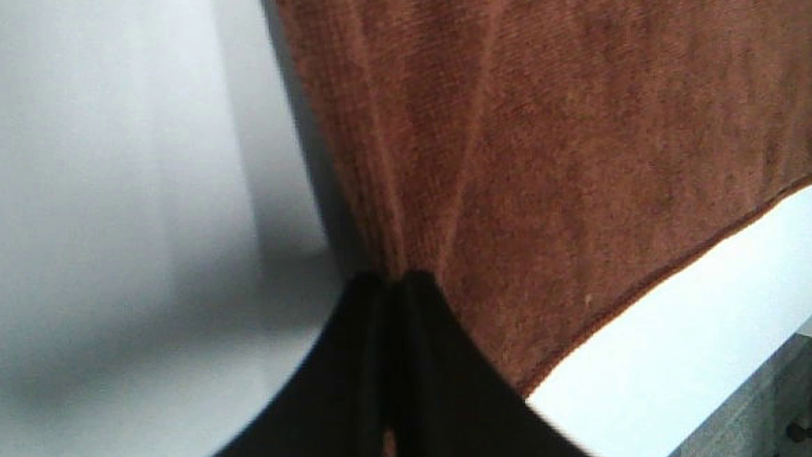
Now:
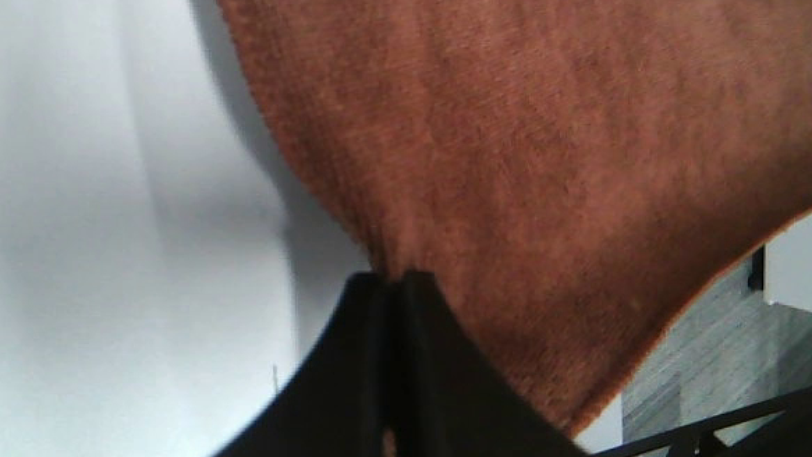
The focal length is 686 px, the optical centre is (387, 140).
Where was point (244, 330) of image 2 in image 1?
out of view
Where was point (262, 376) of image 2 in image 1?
out of view
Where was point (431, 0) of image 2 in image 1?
hidden
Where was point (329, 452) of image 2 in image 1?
on the gripper
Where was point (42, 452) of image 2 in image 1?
out of view
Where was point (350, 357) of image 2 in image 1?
on the gripper
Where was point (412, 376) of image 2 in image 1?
on the gripper
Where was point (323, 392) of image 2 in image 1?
on the gripper
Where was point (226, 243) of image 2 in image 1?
out of view
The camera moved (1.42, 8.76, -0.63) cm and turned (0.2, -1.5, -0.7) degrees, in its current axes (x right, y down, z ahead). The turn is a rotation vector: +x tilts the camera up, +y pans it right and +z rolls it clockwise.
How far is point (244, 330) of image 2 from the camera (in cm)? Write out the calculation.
Same point in image 1: out of view, so can't triangulate
Depth: about 14.3 cm
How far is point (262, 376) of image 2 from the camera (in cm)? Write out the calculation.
Same point in image 1: out of view, so can't triangulate
Depth: about 14.8 cm
